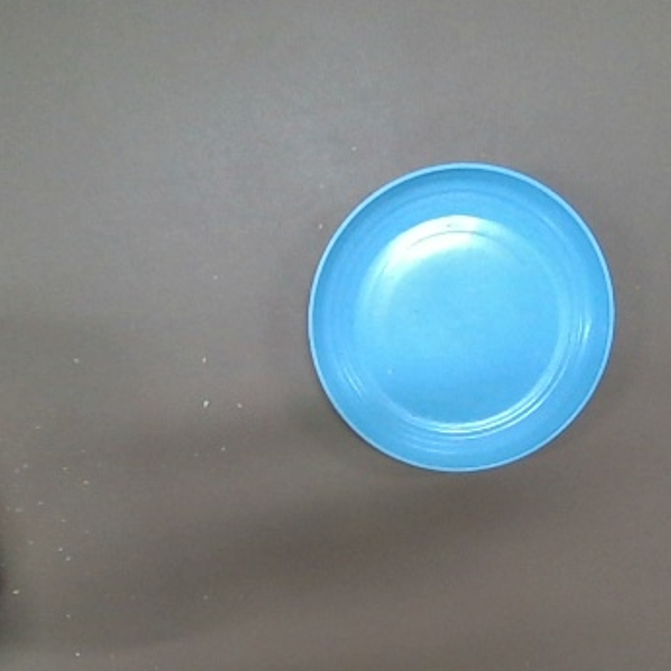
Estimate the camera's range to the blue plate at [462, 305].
Maybe 500 mm.

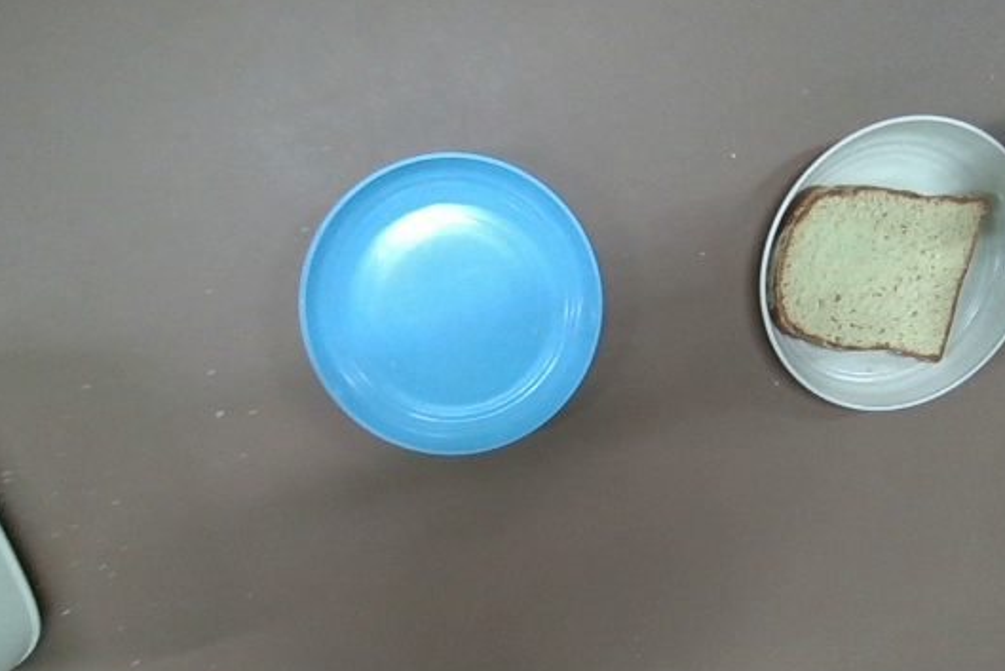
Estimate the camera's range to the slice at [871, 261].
Maybe 500 mm.

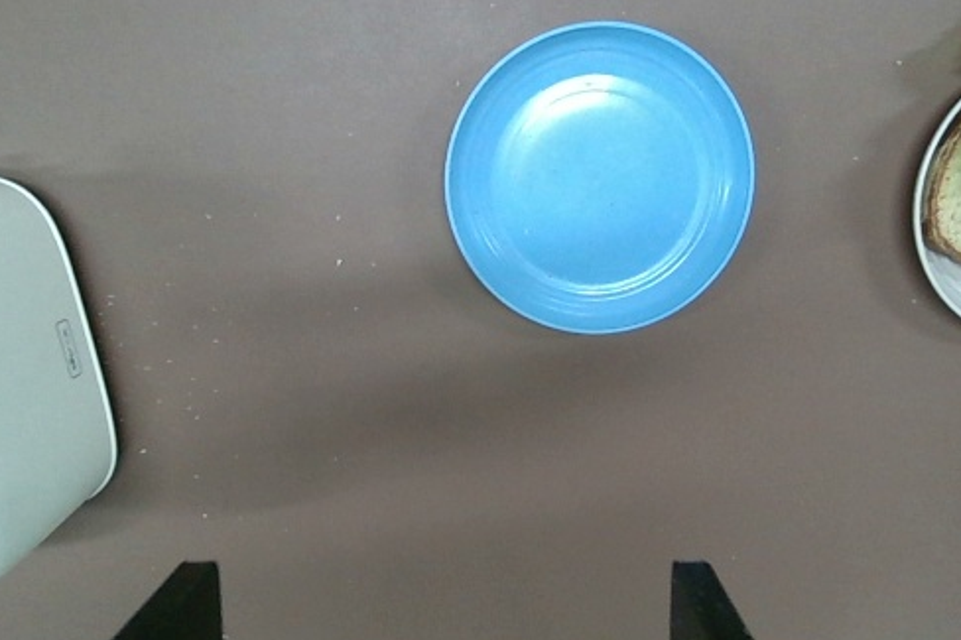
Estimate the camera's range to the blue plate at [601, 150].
Maybe 499 mm.

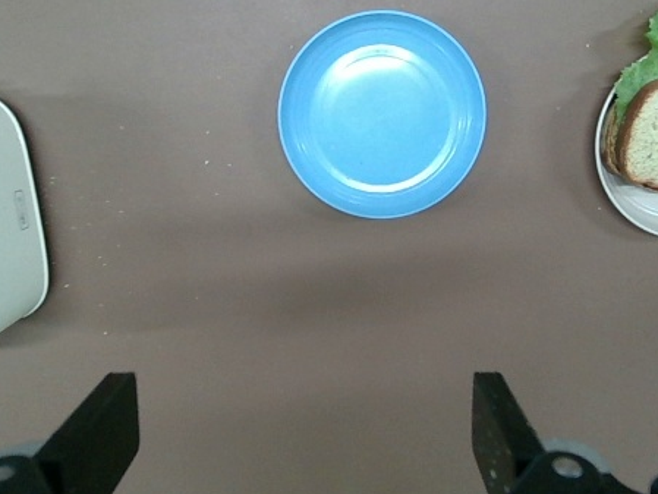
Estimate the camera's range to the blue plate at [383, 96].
Maybe 555 mm.

